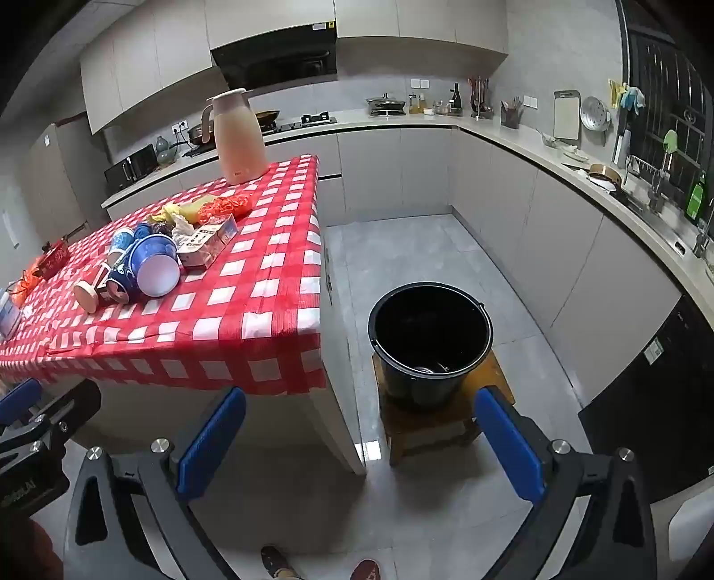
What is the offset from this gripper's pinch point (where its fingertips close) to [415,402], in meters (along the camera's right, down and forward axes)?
(0.125, 0.179, 0.459)

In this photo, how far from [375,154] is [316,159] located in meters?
1.194

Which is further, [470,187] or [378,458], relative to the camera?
[470,187]

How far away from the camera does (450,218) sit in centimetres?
209.1

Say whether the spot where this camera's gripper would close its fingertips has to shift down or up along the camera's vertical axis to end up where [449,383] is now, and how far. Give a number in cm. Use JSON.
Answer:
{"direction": "down", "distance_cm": 11.1}

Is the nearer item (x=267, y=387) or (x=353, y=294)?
(x=267, y=387)

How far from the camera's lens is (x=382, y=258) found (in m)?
1.779

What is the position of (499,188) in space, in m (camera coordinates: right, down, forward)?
(0.817, -0.697, 1.348)

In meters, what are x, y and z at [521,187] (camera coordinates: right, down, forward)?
(0.839, -0.621, 1.142)

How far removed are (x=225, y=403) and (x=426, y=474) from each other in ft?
3.326

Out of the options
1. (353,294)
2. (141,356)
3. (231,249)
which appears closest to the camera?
(141,356)

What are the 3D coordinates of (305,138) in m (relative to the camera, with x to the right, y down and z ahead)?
(-0.363, -1.132, 1.562)

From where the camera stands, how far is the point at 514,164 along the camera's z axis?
3.704 feet

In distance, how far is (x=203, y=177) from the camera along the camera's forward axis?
5.251ft

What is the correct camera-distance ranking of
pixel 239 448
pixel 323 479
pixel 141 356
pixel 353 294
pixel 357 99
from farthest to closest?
pixel 357 99 → pixel 353 294 → pixel 239 448 → pixel 323 479 → pixel 141 356

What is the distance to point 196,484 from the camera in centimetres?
6.1

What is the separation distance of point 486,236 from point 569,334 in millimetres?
899

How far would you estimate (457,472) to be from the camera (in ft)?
2.792

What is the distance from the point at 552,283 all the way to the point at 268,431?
4.547ft

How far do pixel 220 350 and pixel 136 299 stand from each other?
224 millimetres

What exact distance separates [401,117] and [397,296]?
180.3 centimetres

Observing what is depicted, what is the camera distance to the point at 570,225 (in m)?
0.868

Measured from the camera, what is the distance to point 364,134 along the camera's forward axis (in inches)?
63.00

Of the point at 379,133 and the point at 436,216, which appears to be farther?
the point at 436,216

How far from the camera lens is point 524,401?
100.7cm

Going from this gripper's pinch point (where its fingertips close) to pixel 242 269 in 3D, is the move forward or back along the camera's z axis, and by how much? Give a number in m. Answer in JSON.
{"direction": "forward", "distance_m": 0.214}

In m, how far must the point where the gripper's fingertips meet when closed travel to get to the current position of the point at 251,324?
0.182
